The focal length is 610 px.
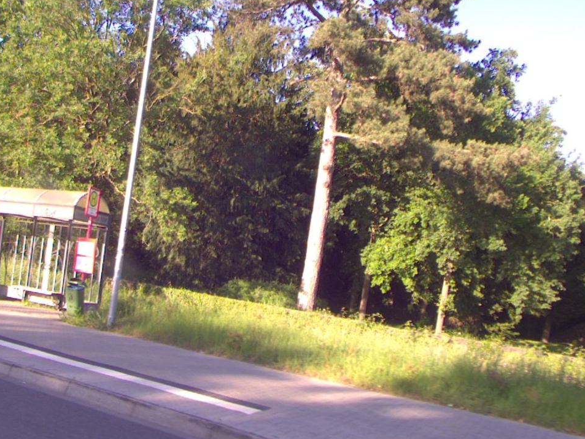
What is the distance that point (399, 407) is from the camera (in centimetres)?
876

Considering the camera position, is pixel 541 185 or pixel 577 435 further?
pixel 541 185

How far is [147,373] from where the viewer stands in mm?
8087

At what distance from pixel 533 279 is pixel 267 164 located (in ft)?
57.0

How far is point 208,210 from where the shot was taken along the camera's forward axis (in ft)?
127

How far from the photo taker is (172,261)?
1539 inches

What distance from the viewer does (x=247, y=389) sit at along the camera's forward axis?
817 centimetres

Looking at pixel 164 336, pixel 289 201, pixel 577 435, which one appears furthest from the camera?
pixel 289 201

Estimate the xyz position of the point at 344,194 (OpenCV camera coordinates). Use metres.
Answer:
(3.41, -1.56, 43.32)

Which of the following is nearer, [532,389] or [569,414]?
[569,414]

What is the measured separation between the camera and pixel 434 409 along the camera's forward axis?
30.2ft

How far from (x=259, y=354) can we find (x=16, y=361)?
4.74 meters

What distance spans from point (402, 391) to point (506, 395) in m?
1.52

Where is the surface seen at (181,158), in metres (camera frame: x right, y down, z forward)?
(-7.72, -4.11, 41.64)

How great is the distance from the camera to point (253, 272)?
38643mm

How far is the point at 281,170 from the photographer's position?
144ft

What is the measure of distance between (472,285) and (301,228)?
50.4 feet

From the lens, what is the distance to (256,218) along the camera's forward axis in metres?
39.0

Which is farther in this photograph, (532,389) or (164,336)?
(164,336)

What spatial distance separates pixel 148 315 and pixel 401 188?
37.3 metres

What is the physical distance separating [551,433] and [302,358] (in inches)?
157

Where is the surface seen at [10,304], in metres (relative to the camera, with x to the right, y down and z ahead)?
(-7.81, 2.21, 15.75)

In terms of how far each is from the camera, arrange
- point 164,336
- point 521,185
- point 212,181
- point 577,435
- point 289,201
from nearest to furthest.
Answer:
point 577,435 → point 164,336 → point 521,185 → point 212,181 → point 289,201
